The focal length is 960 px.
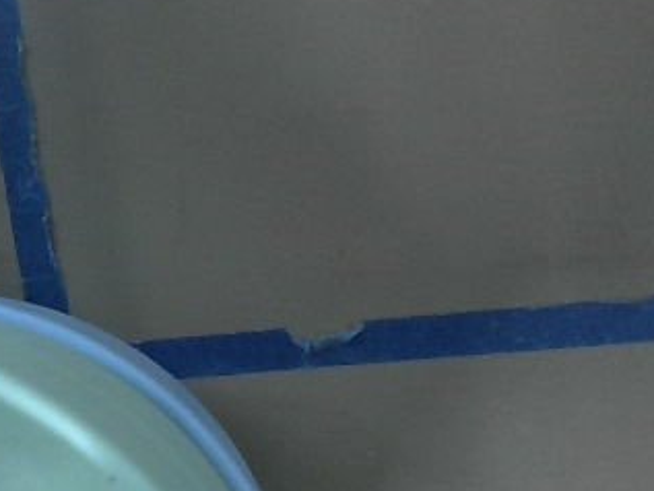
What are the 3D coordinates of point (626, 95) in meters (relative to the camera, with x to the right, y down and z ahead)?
(0.058, -0.029, 0.199)

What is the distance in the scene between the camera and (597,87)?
0.654ft

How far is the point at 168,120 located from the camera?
7.99 inches

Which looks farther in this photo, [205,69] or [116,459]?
[205,69]

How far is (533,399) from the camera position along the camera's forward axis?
0.693 feet

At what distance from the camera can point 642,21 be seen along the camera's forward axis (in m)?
0.197

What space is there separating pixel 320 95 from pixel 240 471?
0.082m

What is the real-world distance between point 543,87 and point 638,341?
0.185ft

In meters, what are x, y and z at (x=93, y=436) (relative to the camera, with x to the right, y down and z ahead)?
(-0.039, 0.032, 0.156)

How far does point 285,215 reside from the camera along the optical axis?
0.675 ft

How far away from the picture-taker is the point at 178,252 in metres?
0.208

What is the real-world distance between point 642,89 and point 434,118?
40 mm

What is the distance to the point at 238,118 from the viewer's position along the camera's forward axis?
0.202m

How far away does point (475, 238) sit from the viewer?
20.5cm

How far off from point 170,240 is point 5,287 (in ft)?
0.131

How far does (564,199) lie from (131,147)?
0.090m

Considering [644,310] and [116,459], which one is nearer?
[116,459]

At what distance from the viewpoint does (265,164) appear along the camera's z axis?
8.03 inches

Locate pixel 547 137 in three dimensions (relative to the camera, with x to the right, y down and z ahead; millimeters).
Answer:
(43, -21, 201)

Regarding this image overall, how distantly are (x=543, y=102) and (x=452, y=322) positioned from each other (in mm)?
48

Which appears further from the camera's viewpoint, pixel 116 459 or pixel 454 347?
pixel 454 347
